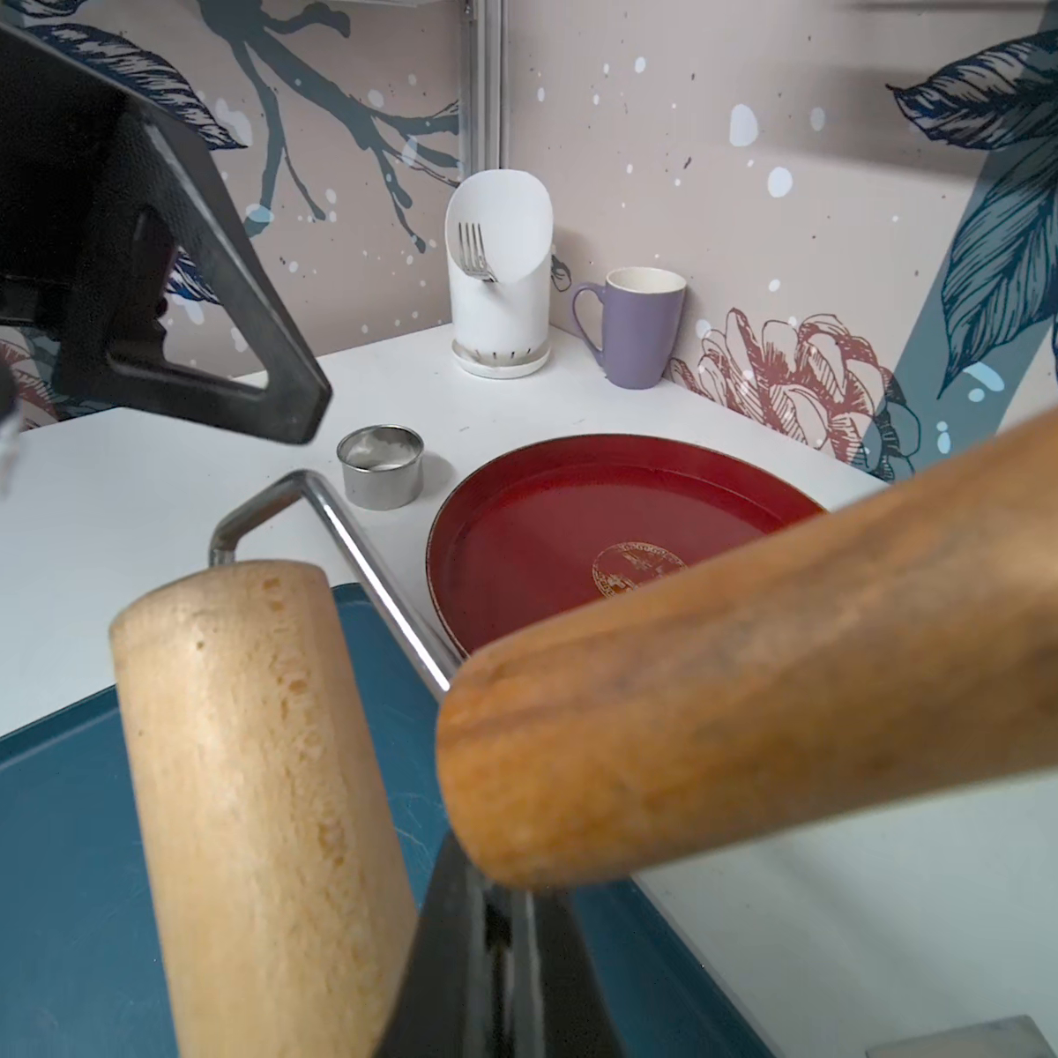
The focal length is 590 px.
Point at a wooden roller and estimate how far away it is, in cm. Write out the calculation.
Location: (284, 912)
Opposite edges: (144, 838), (385, 796)
Size in pixels = √((385 − 144)² + (838 − 796)²) = 245 px
Actual size ≈ 3.9 cm
Depth = focal length × actual size / size in pixels = 590 × 3.9 / 245 = 9.4 cm
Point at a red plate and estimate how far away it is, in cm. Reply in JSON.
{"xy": [584, 516], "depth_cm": 47.7}
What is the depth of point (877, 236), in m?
0.496
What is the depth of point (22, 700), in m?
0.336
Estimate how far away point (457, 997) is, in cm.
6.7
